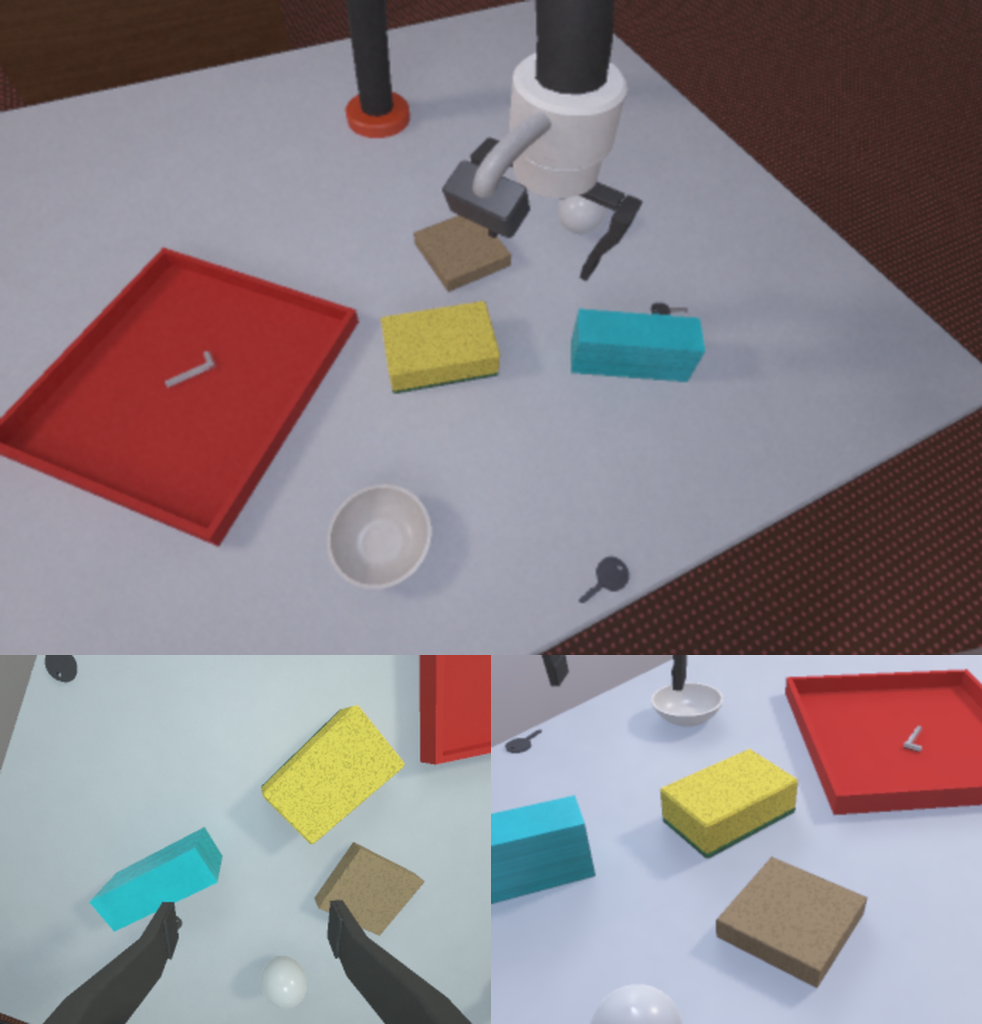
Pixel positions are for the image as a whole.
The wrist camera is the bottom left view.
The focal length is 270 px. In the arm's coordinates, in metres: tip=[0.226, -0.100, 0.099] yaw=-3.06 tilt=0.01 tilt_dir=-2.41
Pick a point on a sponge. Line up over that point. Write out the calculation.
Sponge: pixel (332, 773)
Spot straight below the gripper: (249, 823)
Gap right in the picture ≈ 0.075 m
Gap up in the picture ≈ 0.058 m
Picture right, in the arm's axes = (cos(yaw), sin(yaw)) = (cos(-3.06), sin(-3.06)) = (-0.997, -0.082)
Picture up, in the arm's axes = (-sin(yaw), cos(yaw)) = (0.082, -0.997)
Move = gap right × picture right + gap up × picture up = 0.075 × (-0.997, -0.082) + 0.058 × (0.082, -0.997) = (-0.070, -0.064) m
Goal = tip + move = (0.226, -0.100) + (-0.070, -0.064) = (0.156, -0.164) m
Distance to move = √((-0.070)² + (-0.064)²) = 0.095 m
Already lined up (within 0.02 m)? 0.095 ≥ 0.02, so no
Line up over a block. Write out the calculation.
Block: pixel (159, 880)
Spot straight below the gripper: (249, 823)
Gap right in the picture ≈ -0.085 m
Gap up in the picture ≈ -0.036 m
Picture right, in the arm's axes = (cos(yaw), sin(yaw)) = (cos(-3.06), sin(-3.06)) = (-0.997, -0.082)
Picture up, in the arm's axes = (-sin(yaw), cos(yaw)) = (0.082, -0.997)
Move = gap right × picture right + gap up × picture up = -0.085 × (-0.997, -0.082) + (-0.036) × (0.082, -0.997) = (0.082, 0.043) m
Goal = tip + move = (0.226, -0.100) + (0.082, 0.043) = (0.308, -0.057) m
Distance to move = √(0.082² + 0.043²) = 0.093 m
Already lined up (within 0.02 m)? 0.093 ≥ 0.02, so no
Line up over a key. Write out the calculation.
Key: pixel (61, 658)
Spot straight below the gripper: (249, 823)
Gap right in the picture ≈ -0.168 m
Gap up in the picture ≈ 0.160 m
Picture right, in the arm's axes = (cos(yaw), sin(yaw)) = (cos(-3.06), sin(-3.06)) = (-0.997, -0.082)
Picture up, in the arm's axes = (-sin(yaw), cos(yaw)) = (0.082, -0.997)
Move = gap right × picture right + gap up × picture up = -0.168 × (-0.997, -0.082) + 0.160 × (0.082, -0.997) = (0.181, -0.146) m
Goal = tip + move = (0.226, -0.100) + (0.181, -0.146) = (0.407, -0.246) m
Distance to move = √(0.181² + (-0.146)²) = 0.233 m
Already lined up (within 0.02 m)? 0.233 ≥ 0.02, so no
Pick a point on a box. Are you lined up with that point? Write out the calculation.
Box: pixel (369, 888)
Spot straight below the gripper: (249, 823)
Gap right in the picture ≈ 0.133 m
Gap up in the picture ≈ -0.071 m
Picture right, in the arm's axes = (cos(yaw), sin(yaw)) = (cos(-3.06), sin(-3.06)) = (-0.997, -0.082)
Picture up, in the arm's axes = (-sin(yaw), cos(yaw)) = (0.082, -0.997)
Move = gap right × picture right + gap up × picture up = 0.133 × (-0.997, -0.082) + (-0.071) × (0.082, -0.997) = (-0.138, 0.060) m
Goal = tip + move = (0.226, -0.100) + (-0.138, 0.060) = (0.088, -0.040) m
Distance to move = √((-0.138)² + 0.060²) = 0.150 m
Lined up (within 0.02 m)? 0.150 ≥ 0.02, so no
